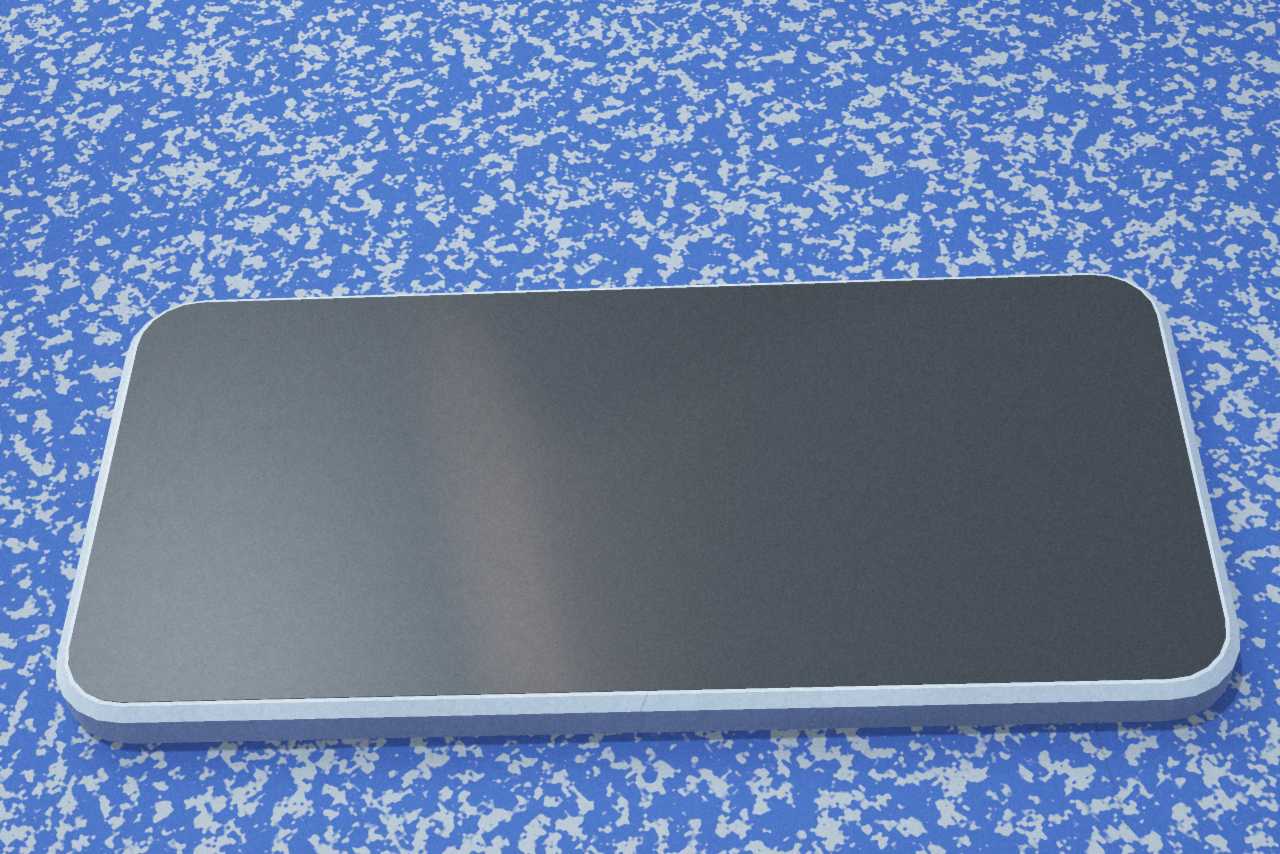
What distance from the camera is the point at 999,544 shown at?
25.3 centimetres

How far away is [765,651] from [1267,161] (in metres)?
0.125

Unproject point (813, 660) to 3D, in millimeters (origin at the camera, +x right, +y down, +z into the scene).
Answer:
(22, 29, 243)

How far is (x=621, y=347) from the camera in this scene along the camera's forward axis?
0.278m

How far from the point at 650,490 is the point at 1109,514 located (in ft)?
0.197

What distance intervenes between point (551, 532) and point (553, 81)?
0.330 feet

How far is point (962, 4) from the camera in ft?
1.102

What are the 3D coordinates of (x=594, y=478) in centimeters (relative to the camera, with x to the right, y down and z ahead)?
(-0.6, 0.7, 26.3)

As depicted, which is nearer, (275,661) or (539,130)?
(275,661)

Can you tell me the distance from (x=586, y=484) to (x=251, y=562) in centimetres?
4.5

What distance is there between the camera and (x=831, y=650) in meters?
0.244

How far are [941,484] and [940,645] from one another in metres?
0.025

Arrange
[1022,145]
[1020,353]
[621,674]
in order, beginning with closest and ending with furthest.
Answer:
[621,674] < [1020,353] < [1022,145]

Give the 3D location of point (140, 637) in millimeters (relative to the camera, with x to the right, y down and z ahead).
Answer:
(-64, 27, 250)

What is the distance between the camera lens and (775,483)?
26.1 cm

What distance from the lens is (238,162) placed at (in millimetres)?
319

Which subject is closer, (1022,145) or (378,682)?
(378,682)

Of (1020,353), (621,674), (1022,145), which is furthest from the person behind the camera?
(1022,145)

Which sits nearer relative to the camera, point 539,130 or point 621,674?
point 621,674

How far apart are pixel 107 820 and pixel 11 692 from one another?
2.5 cm

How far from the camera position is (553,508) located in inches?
10.25

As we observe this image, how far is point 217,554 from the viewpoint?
0.847 ft

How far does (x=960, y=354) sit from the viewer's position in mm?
274
